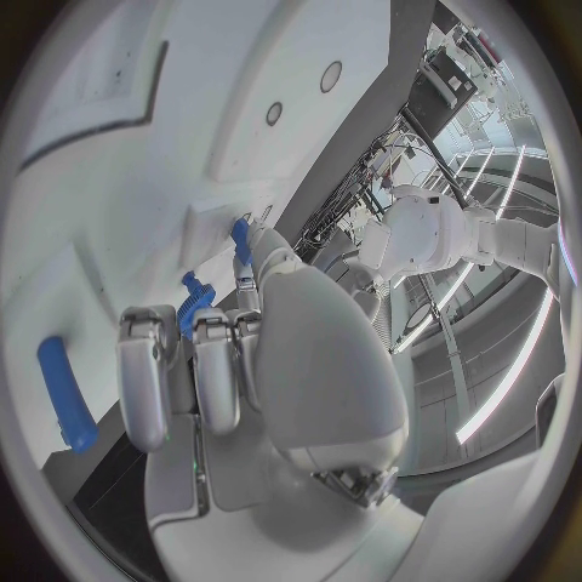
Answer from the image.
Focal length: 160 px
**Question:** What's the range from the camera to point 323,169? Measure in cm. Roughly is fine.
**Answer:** 25 cm

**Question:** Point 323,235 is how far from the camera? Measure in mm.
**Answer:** 722 mm

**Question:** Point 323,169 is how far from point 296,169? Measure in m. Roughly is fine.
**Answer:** 0.13 m

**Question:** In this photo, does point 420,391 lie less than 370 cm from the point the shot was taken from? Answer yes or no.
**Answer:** yes

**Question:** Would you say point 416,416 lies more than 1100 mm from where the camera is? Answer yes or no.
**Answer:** yes

